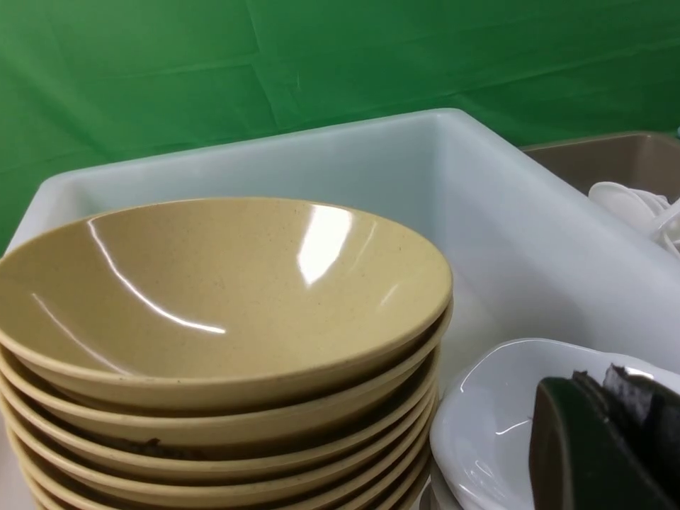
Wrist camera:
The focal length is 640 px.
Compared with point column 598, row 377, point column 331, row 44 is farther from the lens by 0.29 meters.
